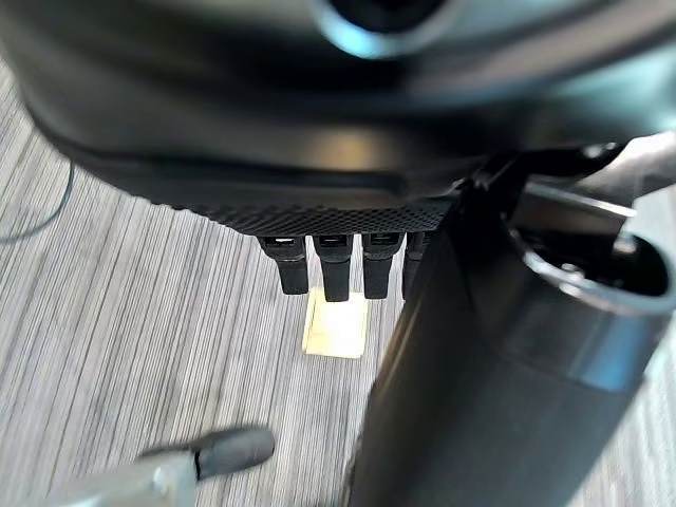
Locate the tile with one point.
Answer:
(335,325)

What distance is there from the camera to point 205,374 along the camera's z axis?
1.752 ft

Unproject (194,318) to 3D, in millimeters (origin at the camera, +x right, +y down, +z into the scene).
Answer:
(-266, 88, 540)

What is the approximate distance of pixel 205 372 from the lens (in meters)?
0.534

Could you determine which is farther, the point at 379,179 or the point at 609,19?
the point at 379,179

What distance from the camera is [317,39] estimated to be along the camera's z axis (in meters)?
0.042

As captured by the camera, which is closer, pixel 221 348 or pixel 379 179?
pixel 379 179

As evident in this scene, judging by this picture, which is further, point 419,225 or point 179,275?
point 179,275

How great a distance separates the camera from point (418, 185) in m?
0.066

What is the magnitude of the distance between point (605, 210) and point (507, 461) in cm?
5.3

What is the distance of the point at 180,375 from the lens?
52.4cm

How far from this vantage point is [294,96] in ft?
0.157

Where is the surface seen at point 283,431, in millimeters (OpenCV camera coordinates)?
(-119, 286, 553)

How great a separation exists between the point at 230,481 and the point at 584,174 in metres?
0.643

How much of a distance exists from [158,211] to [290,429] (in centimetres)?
43.6

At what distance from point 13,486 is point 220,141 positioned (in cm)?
70.0

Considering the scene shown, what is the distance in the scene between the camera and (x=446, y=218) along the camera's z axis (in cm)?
7.4

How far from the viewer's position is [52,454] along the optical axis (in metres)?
0.465
